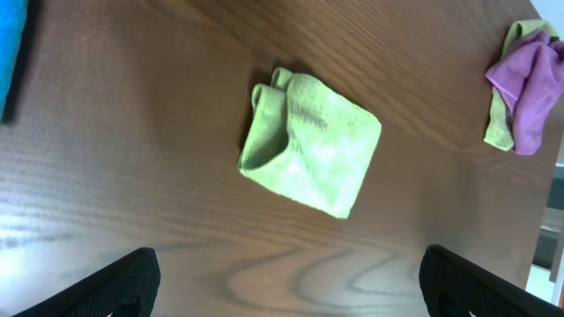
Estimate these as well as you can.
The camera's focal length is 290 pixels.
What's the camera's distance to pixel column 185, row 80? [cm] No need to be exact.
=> 24 cm, roughly.
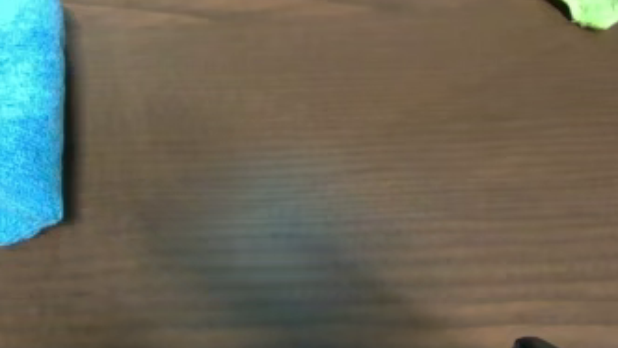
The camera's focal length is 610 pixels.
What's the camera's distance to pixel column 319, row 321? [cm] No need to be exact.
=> 22 cm, roughly.
